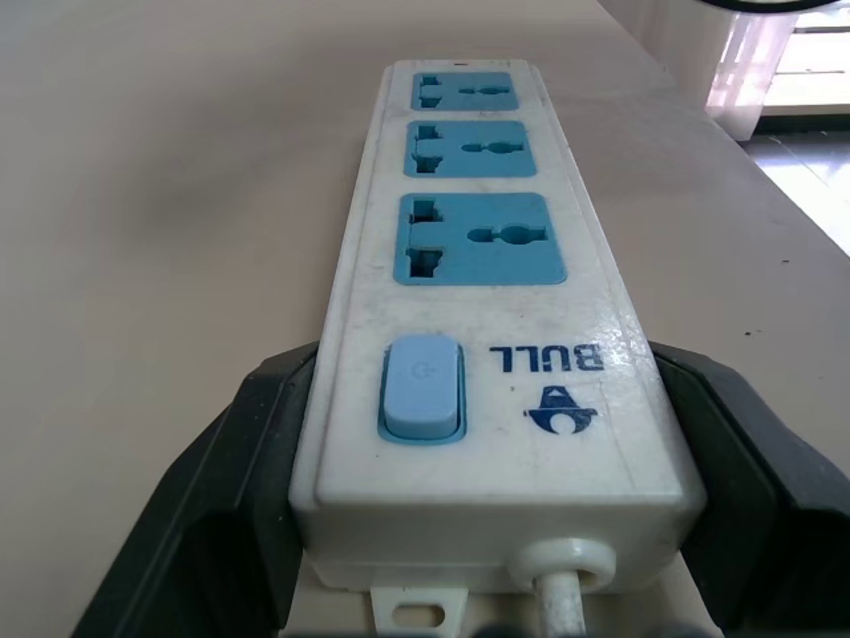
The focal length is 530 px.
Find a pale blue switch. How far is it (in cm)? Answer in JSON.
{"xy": [423, 388], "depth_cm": 7.6}
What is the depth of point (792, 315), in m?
0.13
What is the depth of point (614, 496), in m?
0.07
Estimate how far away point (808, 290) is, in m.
0.14
